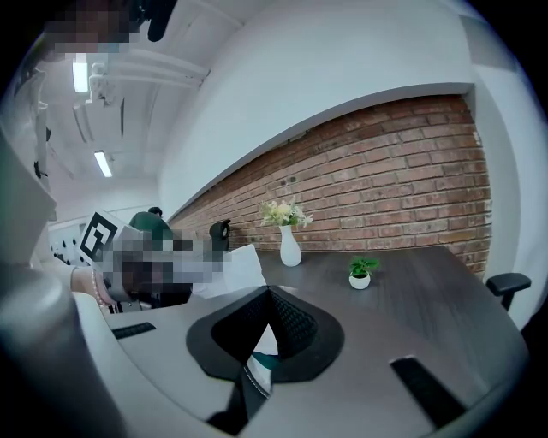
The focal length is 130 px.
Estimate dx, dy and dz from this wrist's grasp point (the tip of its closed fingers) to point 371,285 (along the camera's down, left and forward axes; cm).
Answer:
(14.3, -31.5, 21.1)

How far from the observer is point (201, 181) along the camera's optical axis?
120.4 cm

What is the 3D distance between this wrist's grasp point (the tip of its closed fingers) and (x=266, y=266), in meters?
0.591

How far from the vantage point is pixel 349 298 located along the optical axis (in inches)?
11.87

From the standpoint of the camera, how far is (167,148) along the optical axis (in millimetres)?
2132

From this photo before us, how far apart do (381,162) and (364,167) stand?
0.083 meters

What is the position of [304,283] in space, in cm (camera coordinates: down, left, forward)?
(22.6, -11.9, 43.9)

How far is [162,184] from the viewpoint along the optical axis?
2.751 metres

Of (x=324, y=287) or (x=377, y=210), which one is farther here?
(x=377, y=210)

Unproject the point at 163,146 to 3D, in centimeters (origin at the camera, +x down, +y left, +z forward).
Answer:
(-188.2, 268.2, 235.8)

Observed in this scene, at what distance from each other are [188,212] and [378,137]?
2.507m

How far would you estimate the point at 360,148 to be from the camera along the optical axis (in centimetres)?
49.1

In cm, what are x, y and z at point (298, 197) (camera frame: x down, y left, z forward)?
(-14.9, -15.7, 74.6)

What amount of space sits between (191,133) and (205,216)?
1.089 meters

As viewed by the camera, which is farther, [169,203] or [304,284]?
[169,203]

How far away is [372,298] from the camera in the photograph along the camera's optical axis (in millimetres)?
264

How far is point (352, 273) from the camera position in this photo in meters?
0.319

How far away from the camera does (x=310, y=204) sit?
70.9cm

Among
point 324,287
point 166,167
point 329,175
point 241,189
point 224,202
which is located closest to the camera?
point 324,287

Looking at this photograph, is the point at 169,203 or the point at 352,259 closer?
the point at 352,259

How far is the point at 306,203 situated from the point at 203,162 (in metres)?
1.091

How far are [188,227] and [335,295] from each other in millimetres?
2517

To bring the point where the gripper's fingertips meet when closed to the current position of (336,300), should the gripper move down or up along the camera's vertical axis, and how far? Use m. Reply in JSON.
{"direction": "down", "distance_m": 0.170}

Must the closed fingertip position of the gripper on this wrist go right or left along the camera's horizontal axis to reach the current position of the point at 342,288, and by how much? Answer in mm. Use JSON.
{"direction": "right", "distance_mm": 231}

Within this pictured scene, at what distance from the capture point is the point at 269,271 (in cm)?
60.3

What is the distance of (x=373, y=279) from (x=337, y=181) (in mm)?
470

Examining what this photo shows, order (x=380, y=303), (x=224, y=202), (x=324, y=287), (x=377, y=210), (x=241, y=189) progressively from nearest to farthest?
(x=380, y=303) < (x=324, y=287) < (x=377, y=210) < (x=241, y=189) < (x=224, y=202)
